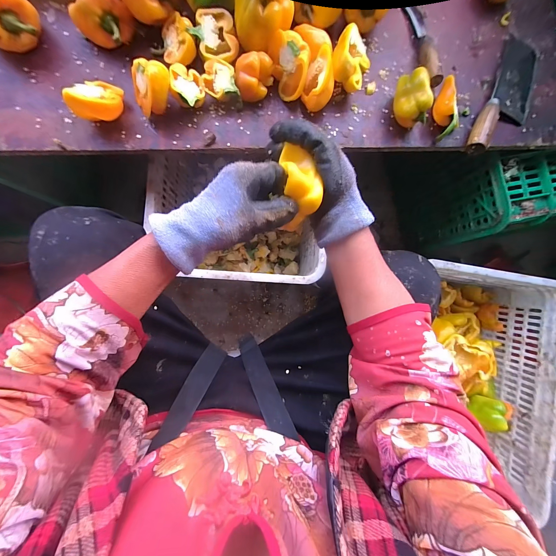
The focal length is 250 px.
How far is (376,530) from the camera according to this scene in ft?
0.563

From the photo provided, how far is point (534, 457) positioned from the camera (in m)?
0.575

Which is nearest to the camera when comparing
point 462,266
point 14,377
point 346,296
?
point 14,377

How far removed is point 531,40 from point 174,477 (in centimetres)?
84.3

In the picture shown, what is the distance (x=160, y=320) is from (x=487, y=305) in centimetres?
81.8

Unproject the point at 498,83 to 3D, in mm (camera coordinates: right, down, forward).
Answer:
(381, -337, 439)

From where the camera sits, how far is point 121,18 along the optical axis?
39.7 cm

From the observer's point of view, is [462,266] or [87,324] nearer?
[87,324]

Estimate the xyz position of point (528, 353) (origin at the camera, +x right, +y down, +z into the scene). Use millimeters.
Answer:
(599, 181, 608)

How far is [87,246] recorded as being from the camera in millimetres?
312

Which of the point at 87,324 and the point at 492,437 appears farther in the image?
the point at 492,437

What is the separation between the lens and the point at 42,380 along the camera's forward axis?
7.60 inches

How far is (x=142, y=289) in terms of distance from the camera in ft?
0.756

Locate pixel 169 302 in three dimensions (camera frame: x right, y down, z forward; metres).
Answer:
(-0.159, 0.036, 0.374)

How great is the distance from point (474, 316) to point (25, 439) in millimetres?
855

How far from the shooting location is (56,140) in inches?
15.65

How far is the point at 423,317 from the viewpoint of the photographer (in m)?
0.275

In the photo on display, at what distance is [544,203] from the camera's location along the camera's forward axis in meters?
0.483

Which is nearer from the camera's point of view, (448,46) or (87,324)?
(87,324)

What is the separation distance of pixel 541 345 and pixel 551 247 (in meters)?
0.412

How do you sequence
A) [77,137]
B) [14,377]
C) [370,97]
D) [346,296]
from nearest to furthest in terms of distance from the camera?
[14,377] → [346,296] → [77,137] → [370,97]

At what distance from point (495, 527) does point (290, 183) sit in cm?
30.1

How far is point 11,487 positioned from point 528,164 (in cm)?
79.6
